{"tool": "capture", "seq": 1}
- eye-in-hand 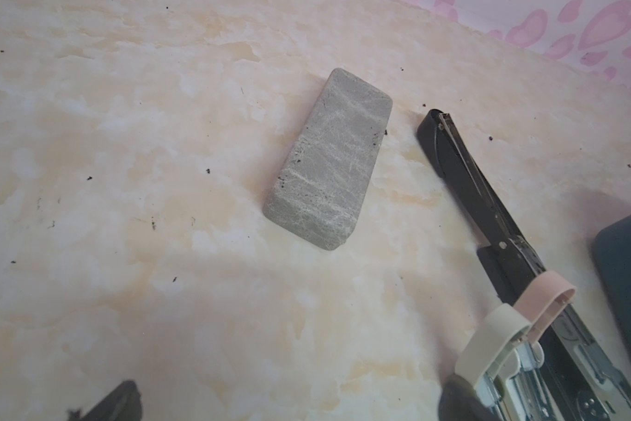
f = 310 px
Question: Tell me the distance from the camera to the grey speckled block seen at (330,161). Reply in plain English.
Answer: 238 millimeters, roughly.

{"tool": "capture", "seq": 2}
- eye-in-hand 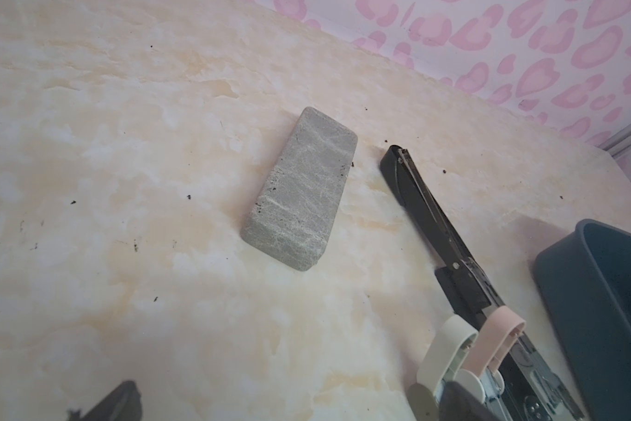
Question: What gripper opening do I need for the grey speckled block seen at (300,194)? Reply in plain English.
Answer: I'd estimate 66 millimeters.

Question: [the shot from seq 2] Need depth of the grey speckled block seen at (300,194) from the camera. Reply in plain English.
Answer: Estimated at 259 millimeters.

